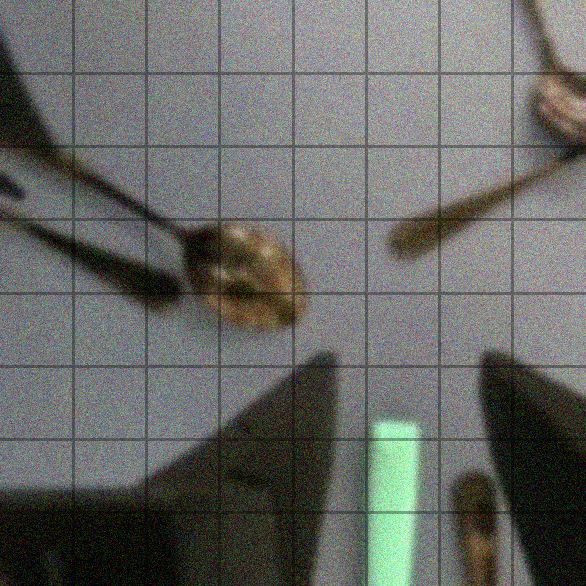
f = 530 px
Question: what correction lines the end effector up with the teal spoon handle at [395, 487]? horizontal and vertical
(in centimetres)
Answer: left by 0.2, then down by 9.1

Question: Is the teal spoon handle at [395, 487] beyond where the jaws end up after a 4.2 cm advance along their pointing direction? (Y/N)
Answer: Y.

